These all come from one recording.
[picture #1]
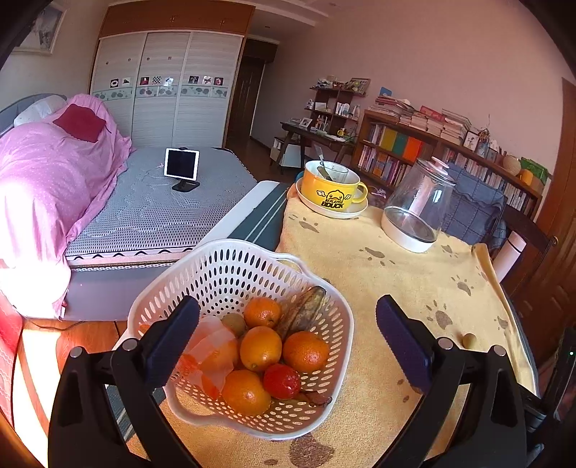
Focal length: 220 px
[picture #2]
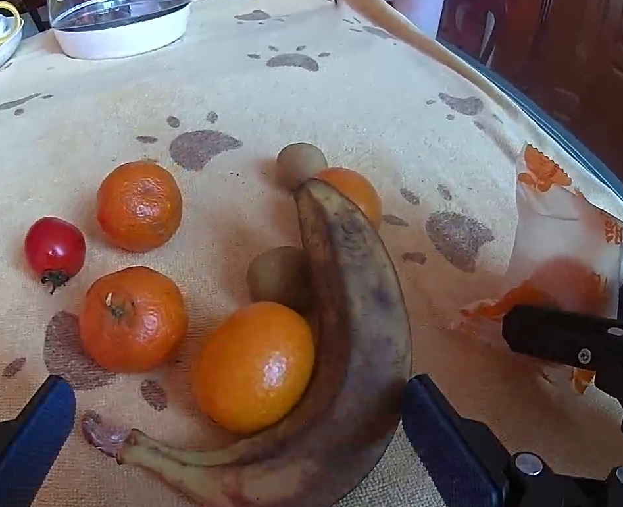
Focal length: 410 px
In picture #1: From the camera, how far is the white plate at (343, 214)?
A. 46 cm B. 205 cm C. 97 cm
A. 46 cm
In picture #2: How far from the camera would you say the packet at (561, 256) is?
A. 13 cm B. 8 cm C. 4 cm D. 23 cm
A. 13 cm
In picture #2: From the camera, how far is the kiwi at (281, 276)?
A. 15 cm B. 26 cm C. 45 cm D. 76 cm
A. 15 cm
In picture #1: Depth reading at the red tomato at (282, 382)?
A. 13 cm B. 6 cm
A. 13 cm
